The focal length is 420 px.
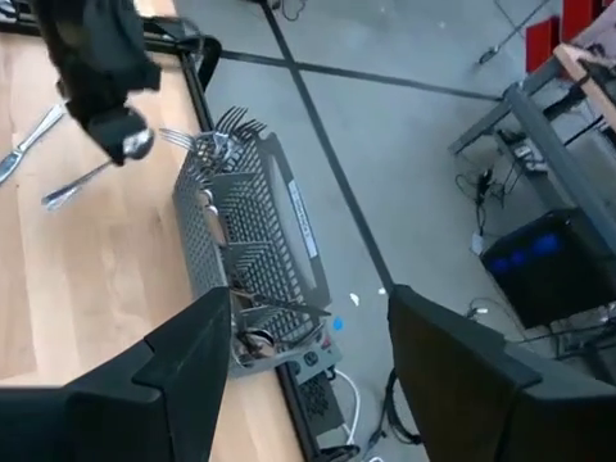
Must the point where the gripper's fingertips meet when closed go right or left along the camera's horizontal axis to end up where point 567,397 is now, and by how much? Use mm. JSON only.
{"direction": "right", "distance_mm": 34}

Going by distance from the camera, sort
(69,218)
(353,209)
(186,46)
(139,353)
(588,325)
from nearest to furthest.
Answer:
(139,353) → (69,218) → (186,46) → (353,209) → (588,325)

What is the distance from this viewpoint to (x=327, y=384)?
0.914m

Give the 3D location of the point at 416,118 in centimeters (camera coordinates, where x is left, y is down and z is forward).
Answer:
(-70.5, -74.0, 280.5)

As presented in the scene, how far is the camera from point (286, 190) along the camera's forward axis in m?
0.534

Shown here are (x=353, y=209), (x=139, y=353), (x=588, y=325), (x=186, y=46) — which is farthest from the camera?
(x=588, y=325)

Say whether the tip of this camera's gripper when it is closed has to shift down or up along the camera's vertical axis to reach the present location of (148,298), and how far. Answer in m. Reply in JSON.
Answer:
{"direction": "down", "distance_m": 0.075}

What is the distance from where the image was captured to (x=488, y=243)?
2.502 meters

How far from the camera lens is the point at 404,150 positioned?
255.8 cm

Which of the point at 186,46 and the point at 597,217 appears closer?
the point at 186,46

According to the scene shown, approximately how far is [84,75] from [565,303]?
7.619 ft

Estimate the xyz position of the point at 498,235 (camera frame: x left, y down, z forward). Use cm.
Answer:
(-113.1, 2.7, 258.4)

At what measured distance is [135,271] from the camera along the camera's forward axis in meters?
0.566

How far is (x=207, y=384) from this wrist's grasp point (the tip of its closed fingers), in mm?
37

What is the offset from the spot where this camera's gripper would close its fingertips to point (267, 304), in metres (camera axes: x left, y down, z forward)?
(0.051, 0.071, 0.394)

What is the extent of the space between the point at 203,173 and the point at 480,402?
459mm

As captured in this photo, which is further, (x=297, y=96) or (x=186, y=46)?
(x=297, y=96)

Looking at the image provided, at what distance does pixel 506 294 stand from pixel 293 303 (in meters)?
2.159

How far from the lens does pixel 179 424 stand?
6.4 centimetres

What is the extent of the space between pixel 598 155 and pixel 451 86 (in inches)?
56.70

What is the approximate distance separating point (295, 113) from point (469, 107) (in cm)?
167.3

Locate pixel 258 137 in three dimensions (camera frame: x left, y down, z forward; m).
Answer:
(0.069, -0.127, 0.563)

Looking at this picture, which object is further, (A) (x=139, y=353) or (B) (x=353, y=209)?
(B) (x=353, y=209)

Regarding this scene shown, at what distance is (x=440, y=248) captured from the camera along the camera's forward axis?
7.484ft

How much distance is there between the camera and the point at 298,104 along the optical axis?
2.280 metres

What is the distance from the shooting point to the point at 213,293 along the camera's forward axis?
10.1 cm

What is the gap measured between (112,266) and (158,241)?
79 millimetres
